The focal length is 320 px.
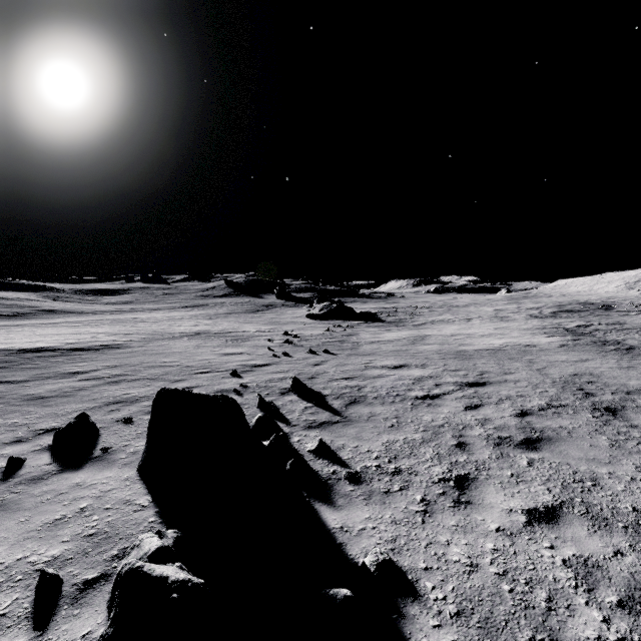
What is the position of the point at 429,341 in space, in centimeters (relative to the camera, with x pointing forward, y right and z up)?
(1902, 645, -122)

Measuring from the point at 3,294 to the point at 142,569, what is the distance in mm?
79682

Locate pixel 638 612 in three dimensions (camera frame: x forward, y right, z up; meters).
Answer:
(2.90, 2.88, -2.64)

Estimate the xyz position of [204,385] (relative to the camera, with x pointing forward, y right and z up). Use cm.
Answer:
(1040, -375, -210)

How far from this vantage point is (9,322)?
34875 mm

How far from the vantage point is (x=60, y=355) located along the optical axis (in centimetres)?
1544

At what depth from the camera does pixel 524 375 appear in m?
11.3

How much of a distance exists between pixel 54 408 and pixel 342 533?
8466 mm

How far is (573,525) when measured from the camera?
401cm

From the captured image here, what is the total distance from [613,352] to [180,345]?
21.8 metres

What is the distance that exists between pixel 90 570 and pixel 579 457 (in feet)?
24.3

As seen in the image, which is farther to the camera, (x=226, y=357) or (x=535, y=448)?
(x=226, y=357)

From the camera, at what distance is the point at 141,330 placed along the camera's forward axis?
83.2ft

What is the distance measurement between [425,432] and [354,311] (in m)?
31.2

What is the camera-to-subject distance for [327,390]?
9.80 metres

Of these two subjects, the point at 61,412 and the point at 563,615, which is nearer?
the point at 563,615

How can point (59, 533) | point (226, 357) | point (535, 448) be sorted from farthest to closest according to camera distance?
point (226, 357)
point (535, 448)
point (59, 533)

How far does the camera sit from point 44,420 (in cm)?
753

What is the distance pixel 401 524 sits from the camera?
13.3 ft

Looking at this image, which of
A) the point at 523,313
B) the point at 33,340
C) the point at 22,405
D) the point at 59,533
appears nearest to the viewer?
the point at 59,533

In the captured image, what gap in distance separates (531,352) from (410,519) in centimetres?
1426

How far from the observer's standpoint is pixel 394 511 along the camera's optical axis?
4.29 metres

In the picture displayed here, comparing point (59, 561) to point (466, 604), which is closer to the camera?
point (466, 604)
